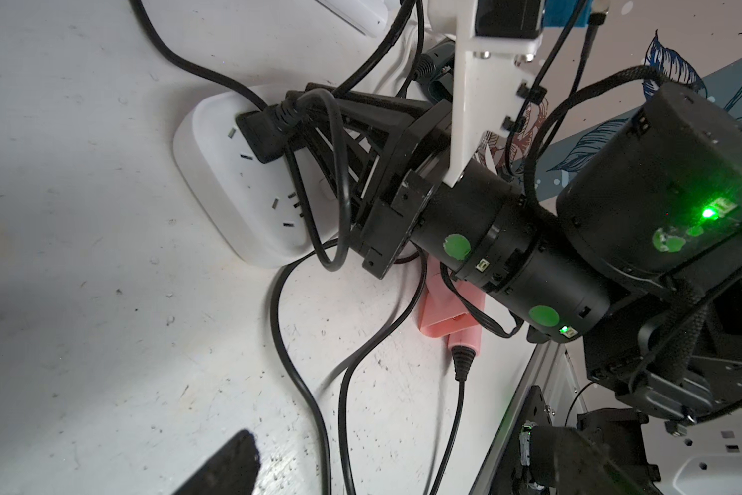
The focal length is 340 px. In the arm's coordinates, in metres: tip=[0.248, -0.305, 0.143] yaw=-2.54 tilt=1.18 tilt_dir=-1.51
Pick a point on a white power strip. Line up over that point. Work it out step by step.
White power strip: at (243, 179)
Spot straight below the gripper: (203, 434)
Error right in the picture ≈ -0.023 m, after correcting for the viewing angle (in raw pixels, the point is right of the landing spot)
Error up in the picture ≈ 0.119 m
Picture right, in the arm's axes = (cos(yaw), sin(yaw)) = (cos(-2.54), sin(-2.54)) = (-0.824, -0.566)
Picture up, in the arm's axes = (-sin(yaw), cos(yaw)) = (0.566, -0.824)
Move = error right × picture right + error up × picture up = -0.023 × (-0.824, -0.566) + 0.119 × (0.566, -0.824) = (0.086, -0.085) m
New position = tip + move = (0.248, -0.305) + (0.086, -0.085) = (0.334, -0.390) m
Distance to move = √(0.086² + (-0.085)²) = 0.121 m
Already lined up (within 0.02 m)? 0.121 ≥ 0.02, so no
